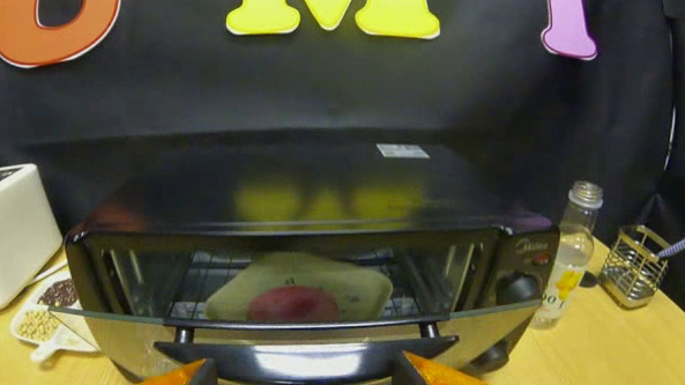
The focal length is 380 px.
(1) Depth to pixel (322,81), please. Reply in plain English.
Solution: From the lens, pixel (322,81) is about 51.5cm away.
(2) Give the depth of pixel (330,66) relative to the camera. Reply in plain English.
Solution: From the lens, pixel (330,66) is about 51.1cm away.
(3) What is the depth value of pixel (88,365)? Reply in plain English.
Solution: Pixel (88,365) lies at roughly 26.1cm from the camera.
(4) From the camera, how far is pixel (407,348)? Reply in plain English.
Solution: From the look of it, pixel (407,348) is 14.2cm from the camera.
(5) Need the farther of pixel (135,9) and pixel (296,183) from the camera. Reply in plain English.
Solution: Of pixel (135,9) and pixel (296,183), the one farther from the camera is pixel (135,9).
